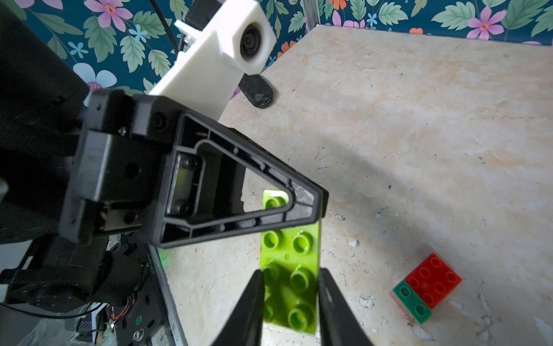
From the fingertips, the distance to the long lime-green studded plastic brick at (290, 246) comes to 1.7 centimetres.
